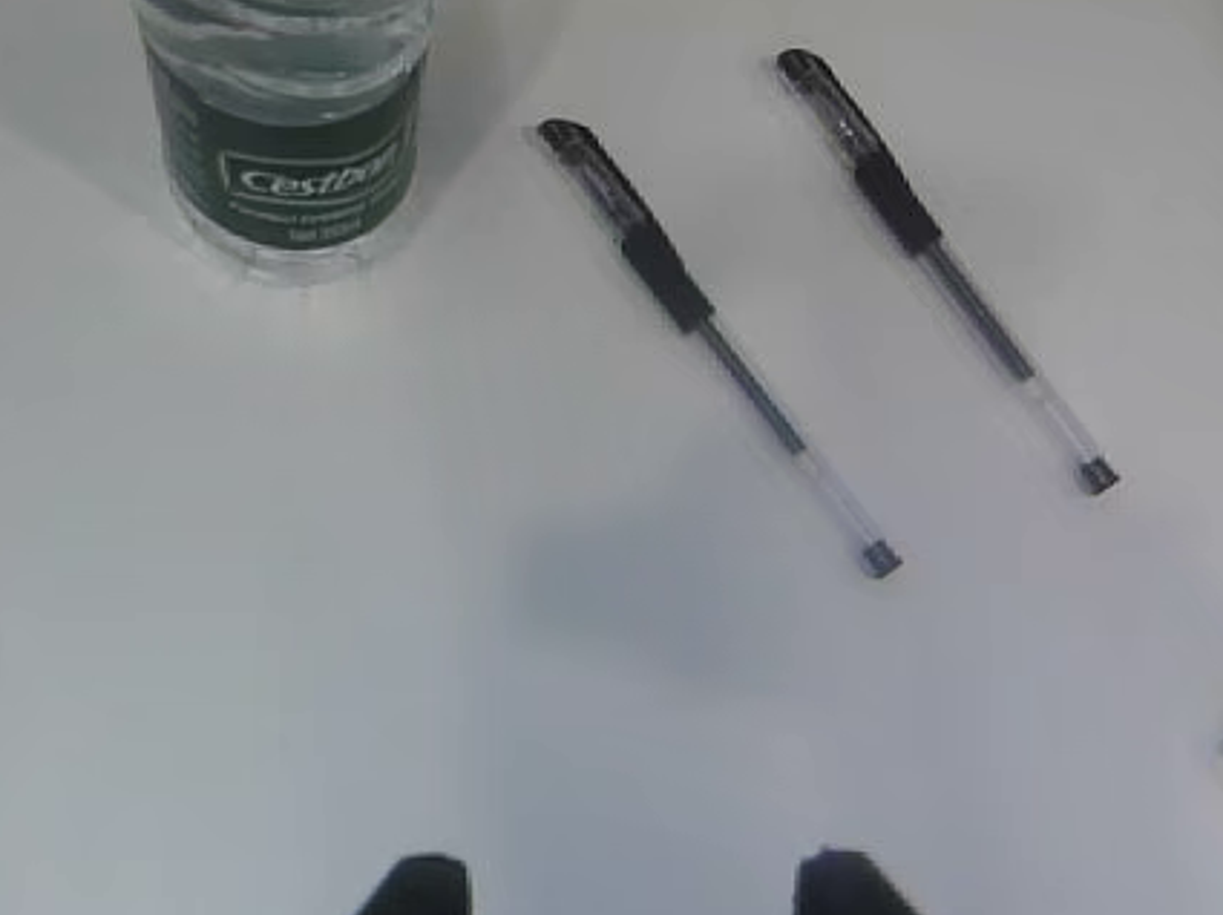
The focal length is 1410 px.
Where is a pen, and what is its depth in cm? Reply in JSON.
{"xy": [628, 220], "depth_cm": 37.6}
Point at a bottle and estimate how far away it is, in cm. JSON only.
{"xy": [283, 41], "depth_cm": 26.8}
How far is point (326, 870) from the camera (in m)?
0.327
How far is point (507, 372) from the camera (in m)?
0.365
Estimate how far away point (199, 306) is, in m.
0.354
